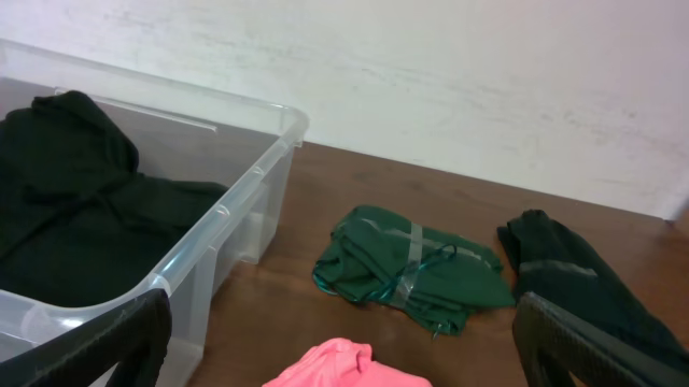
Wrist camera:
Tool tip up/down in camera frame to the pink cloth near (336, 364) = Down.
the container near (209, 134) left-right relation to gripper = Left.
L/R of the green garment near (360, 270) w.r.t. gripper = Right.
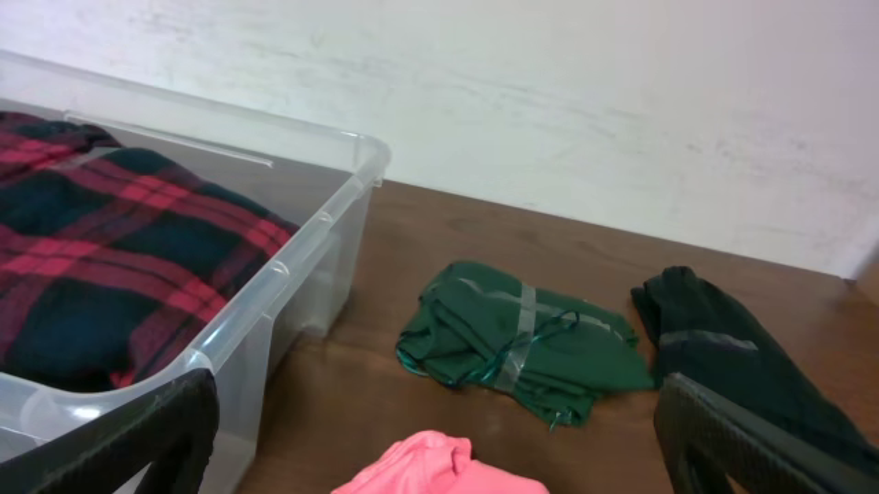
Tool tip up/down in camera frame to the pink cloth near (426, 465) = Down.
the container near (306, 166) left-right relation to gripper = Left.
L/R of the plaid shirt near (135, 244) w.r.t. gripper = Left.
